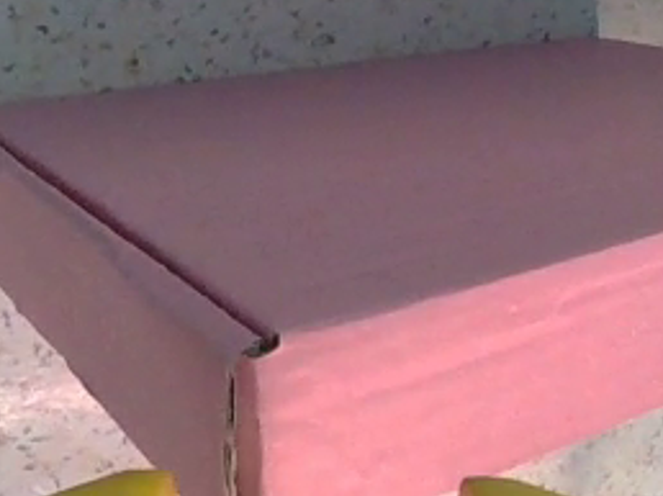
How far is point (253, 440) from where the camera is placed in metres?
0.111

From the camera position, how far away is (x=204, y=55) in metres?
0.238

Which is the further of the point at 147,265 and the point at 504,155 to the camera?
the point at 504,155

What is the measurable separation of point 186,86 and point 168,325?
12.1 cm

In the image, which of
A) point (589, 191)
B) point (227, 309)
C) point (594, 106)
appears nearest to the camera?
point (227, 309)

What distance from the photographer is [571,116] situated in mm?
203

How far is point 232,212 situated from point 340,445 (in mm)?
43

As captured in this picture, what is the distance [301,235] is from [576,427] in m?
0.046

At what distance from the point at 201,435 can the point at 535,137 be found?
0.319 ft

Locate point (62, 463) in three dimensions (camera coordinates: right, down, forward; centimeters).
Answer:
(-6.6, 5.3, 25.0)

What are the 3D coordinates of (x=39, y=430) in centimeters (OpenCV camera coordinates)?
(-7.1, 4.4, 24.4)

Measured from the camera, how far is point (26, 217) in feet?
0.538

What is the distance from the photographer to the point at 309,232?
13.8 cm

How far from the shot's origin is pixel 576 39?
0.988 ft

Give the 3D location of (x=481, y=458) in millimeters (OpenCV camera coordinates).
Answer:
(19, 27, 132)

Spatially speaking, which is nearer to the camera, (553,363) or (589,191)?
(553,363)

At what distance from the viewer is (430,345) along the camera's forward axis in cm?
12.0

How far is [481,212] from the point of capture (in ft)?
0.482

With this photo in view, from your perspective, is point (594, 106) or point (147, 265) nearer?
point (147, 265)

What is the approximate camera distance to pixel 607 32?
0.315 meters

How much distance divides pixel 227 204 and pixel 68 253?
2.5 cm

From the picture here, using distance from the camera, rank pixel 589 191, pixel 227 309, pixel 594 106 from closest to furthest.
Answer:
1. pixel 227 309
2. pixel 589 191
3. pixel 594 106

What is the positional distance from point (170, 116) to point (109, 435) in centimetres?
9.4
